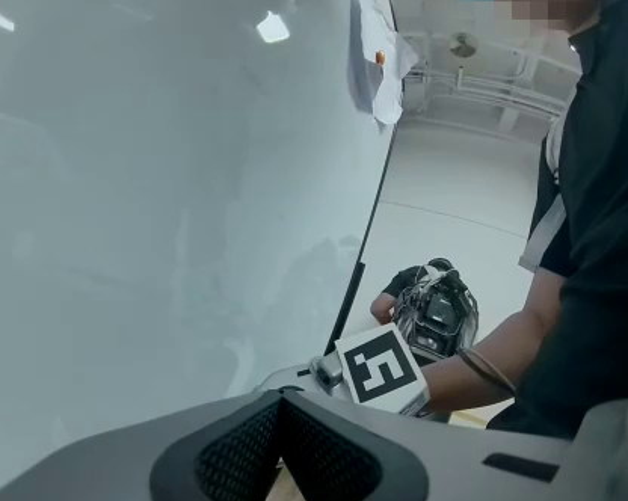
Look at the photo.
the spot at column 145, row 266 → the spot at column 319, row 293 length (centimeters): 30.8
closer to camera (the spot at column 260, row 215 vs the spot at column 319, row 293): spot at column 260, row 215
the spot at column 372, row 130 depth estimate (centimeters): 43.1
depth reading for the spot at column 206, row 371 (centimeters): 16.2
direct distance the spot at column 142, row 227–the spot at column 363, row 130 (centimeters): 38.5
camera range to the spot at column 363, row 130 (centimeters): 38.0
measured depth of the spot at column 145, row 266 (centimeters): 10.2
